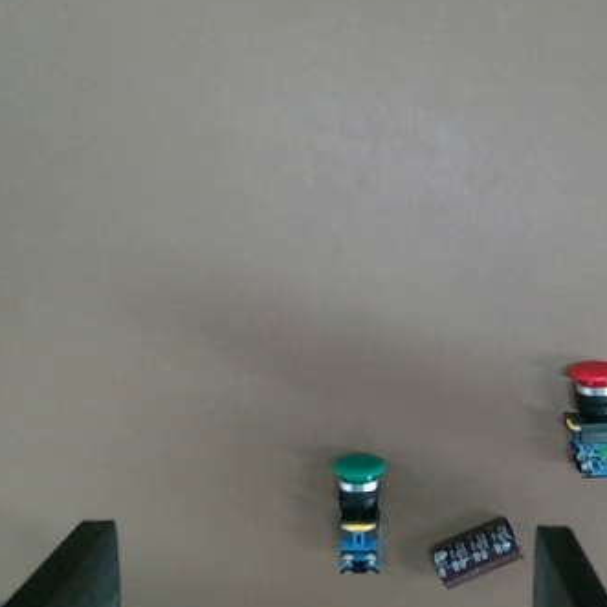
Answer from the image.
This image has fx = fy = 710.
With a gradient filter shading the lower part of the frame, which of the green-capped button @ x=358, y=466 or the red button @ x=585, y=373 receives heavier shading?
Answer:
The green-capped button
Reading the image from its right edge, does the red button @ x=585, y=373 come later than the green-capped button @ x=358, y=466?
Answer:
No
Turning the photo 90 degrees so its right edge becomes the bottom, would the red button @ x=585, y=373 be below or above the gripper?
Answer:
Below
